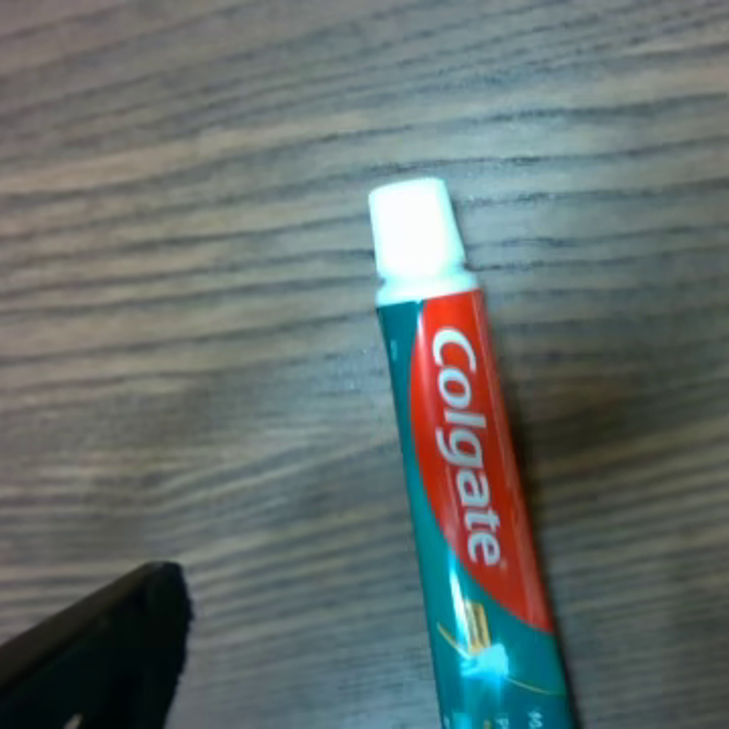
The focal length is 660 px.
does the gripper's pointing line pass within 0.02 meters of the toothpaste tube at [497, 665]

no

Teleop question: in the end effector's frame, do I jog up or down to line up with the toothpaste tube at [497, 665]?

down

